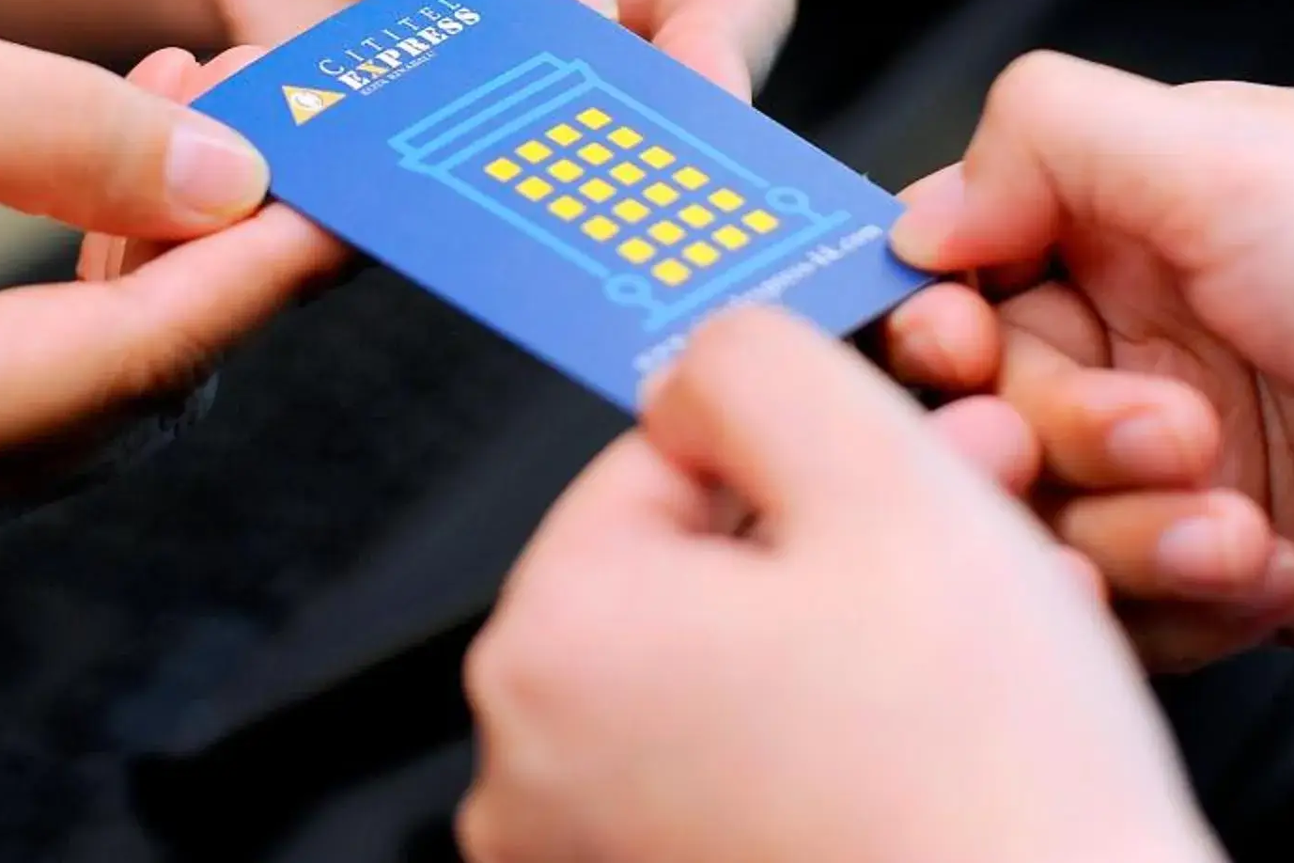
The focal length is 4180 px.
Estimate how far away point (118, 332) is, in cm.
57.8
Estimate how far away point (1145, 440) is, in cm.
57.9
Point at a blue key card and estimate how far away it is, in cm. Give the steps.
Location: (560, 173)
Endpoints: (250, 71), (910, 291)
Apparent size = sqrt((910 - 250)^2 + (291 - 71)^2) = 696 px
Real size ≈ 10.0 cm
Depth = focal length * real size / apparent size = 4180 * 10.0 / 696 = 60.1 cm
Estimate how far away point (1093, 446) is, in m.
0.585
